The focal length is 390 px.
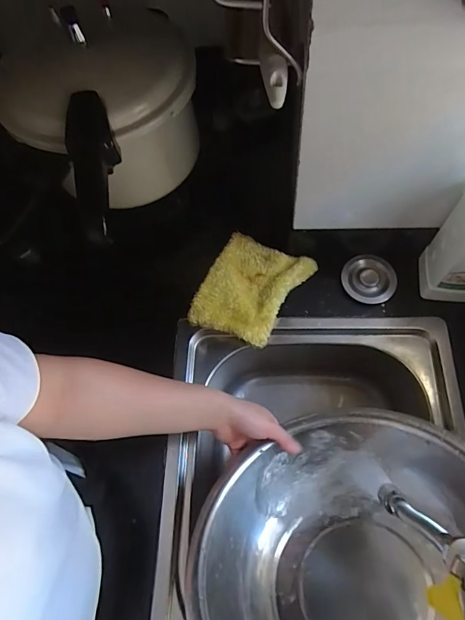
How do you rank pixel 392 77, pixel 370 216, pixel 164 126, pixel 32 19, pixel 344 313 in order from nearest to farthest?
pixel 392 77
pixel 164 126
pixel 370 216
pixel 344 313
pixel 32 19

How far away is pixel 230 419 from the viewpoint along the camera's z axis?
1.628 ft

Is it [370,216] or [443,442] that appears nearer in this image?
[443,442]

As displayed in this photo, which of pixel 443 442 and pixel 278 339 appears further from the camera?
pixel 278 339

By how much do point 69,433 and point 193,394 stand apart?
13.9cm

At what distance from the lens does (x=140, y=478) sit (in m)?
0.64

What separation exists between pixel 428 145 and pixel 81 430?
18.96 inches

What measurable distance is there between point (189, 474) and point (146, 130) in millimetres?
464

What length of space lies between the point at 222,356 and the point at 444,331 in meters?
0.34

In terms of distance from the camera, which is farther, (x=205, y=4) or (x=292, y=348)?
(x=292, y=348)

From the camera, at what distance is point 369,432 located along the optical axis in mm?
518

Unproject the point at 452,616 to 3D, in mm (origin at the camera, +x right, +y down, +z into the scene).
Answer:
(131, 182, 238)

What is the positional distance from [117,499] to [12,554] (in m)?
0.37

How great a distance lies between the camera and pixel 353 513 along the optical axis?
1.682 ft

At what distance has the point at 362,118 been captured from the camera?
381 millimetres

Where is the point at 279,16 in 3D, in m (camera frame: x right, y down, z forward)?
(0.059, -0.361, 0.464)

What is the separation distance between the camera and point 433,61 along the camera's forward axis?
314 mm

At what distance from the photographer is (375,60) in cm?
31.6

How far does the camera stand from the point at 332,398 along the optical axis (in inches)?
28.59

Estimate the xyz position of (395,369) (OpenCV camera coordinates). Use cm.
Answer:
(28.8, 10.4, 68.7)

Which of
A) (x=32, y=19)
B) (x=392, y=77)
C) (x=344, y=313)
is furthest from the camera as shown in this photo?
(x=32, y=19)

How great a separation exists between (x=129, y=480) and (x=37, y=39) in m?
0.77

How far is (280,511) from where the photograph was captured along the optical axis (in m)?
0.52
